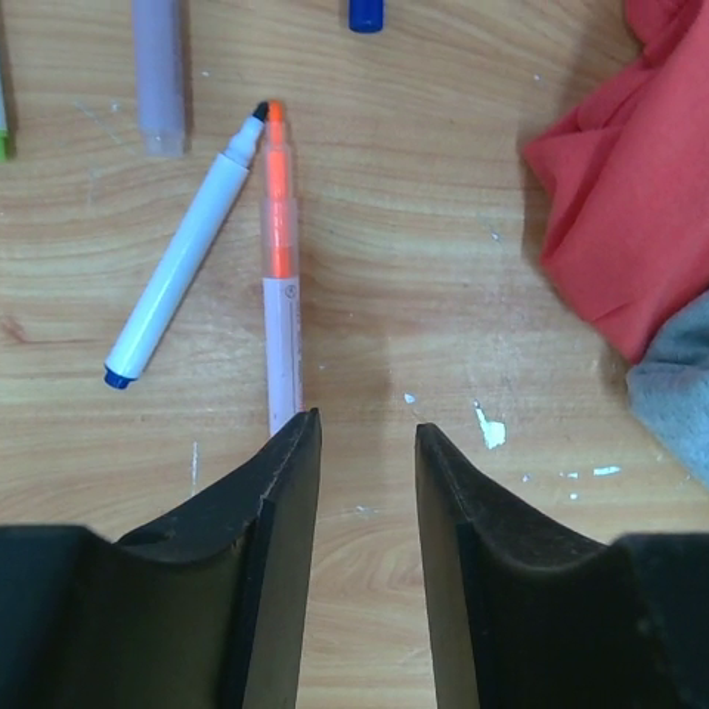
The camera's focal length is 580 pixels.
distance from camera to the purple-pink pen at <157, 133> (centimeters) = 15
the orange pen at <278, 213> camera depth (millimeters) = 158
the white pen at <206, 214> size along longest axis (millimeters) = 87
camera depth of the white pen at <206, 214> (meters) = 0.15
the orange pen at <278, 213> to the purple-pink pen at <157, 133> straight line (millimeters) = 36
